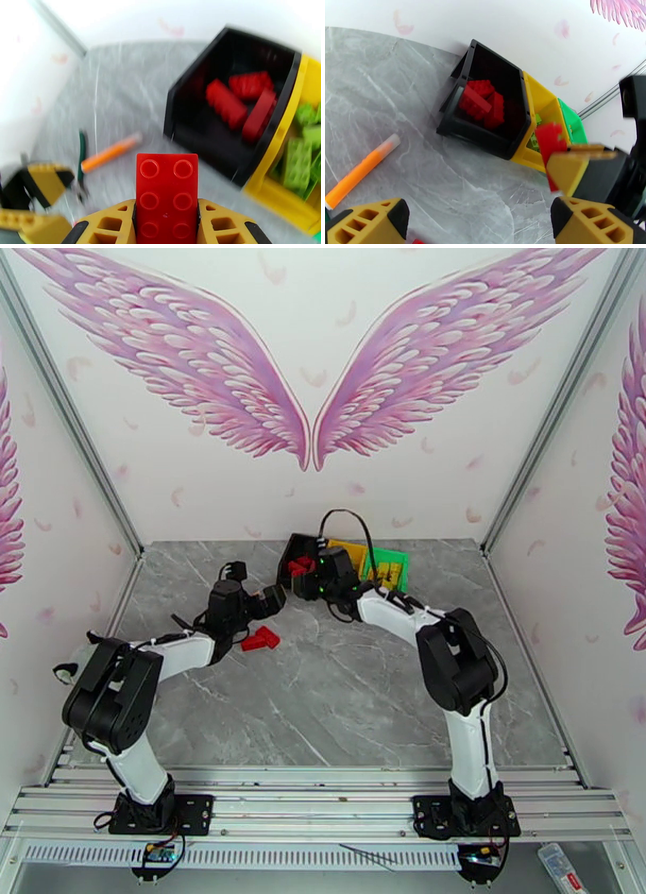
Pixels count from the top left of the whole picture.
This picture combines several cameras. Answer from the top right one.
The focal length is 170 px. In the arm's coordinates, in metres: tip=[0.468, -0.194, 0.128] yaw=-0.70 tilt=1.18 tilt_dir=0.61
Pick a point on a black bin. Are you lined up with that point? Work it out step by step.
Black bin: pixel (485, 104)
Going straight down, the gripper lands at: (426, 216)
Error right in the image ≈ 0.060 m
Error up in the image ≈ 0.174 m
Image right, in the arm's axes = (cos(yaw), sin(yaw)) = (cos(-0.70), sin(-0.70)) = (0.765, -0.644)
Image up, in the arm's axes = (-sin(yaw), cos(yaw)) = (0.644, 0.765)
Move = error right * image right + error up * image up = 0.060 * (0.765, -0.644) + 0.174 * (0.644, 0.765) = (0.158, 0.094) m
Target = tip + move = (0.468, -0.194) + (0.158, 0.094) = (0.626, -0.100) m
Length of the move = sqrt(0.158^2 + 0.094^2) = 0.184 m
Lined up (within 0.02 m)? 0.184 >= 0.02, so no
